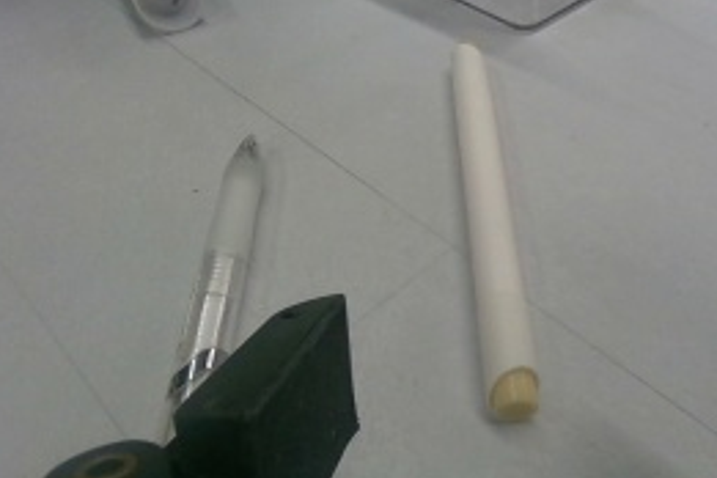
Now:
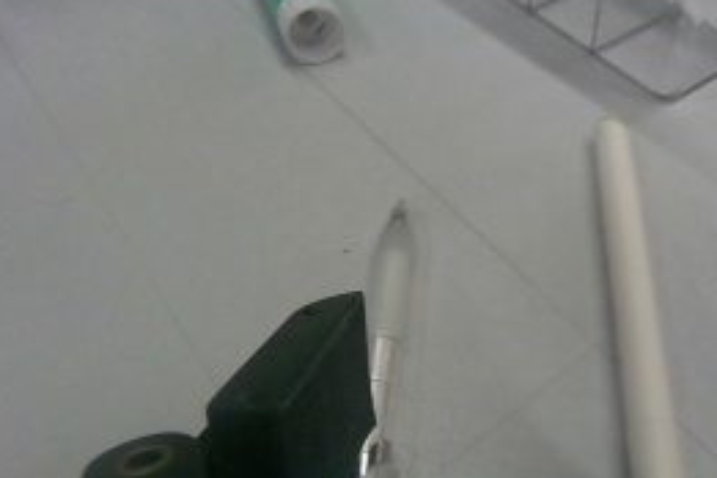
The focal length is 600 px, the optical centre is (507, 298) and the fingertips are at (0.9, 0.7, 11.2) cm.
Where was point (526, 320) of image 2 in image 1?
[379, 231]
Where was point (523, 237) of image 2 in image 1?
[379, 159]
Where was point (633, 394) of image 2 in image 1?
[483, 279]
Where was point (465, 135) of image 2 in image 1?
[324, 79]
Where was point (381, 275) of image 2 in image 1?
[225, 201]
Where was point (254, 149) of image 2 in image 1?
[104, 112]
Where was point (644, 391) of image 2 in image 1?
[493, 275]
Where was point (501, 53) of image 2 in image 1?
[363, 7]
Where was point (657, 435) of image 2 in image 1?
[505, 311]
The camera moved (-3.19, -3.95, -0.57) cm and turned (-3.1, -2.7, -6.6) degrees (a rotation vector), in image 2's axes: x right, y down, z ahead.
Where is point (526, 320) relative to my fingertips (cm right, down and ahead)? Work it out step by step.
In image 1: (379, 231)
Lens distortion: small
With the camera's turn undone = (379, 231) rotated by (3.1, 2.7, 6.6) degrees = (418, 186)
Shift in y = 186 - 320 = -134 px
Pixels from centre = 186 - 298 = -112 px
Depth = (focal length · move down - pixels from centre · move ahead) / shift = (600 · (-3.95) - (-112) · (-0.57)) / (-134) = (-2370 - 63.84) / (-134) = -2433.84 / (-134) = 18.2 cm
Right of the camera = (x - centre x) · depth / focal length = (526 - 507) · 18.2 / 600 = 0.6 cm
Down from the camera = (y - centre y) · depth / focal length = (320 - 298) · 18.2 / 600 = 0.7 cm
From the fingertips = (right, down, depth) - fingertips = (0.6, 0.7, 18.2) - (0.9, 0.7, 11.2) = (-0.3, 0.0, 7.0) cm
Is that point where the fingertips would close? no
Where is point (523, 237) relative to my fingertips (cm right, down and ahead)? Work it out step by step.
In image 1: (379, 159)
Lens distortion: small
With the camera's turn undone = (379, 159) rotated by (3.1, 2.7, 6.6) degrees = (425, 113)
Shift in y = 113 - 237 = -124 px
Pixels from centre = 113 - 298 = -185 px
Depth = (focal length · move down - pixels from centre · move ahead) / shift = (600 · (-3.95) - (-185) · (-0.57)) / (-124) = (-2370 - 105.45) / (-124) = -2475.45 / (-124) = 20.0 cm
Right of the camera = (x - centre x) · depth / focal length = (523 - 507) · 20.0 / 600 = 0.5 cm
Down from the camera = (y - centre y) · depth / focal length = (237 - 298) · 20.0 / 600 = -2.0 cm
From the fingertips = (right, down, depth) - fingertips = (0.5, -2.0, 20.0) - (0.9, 0.7, 11.2) = (-0.4, -2.7, 8.8) cm
Is that point where the fingertips would close? no
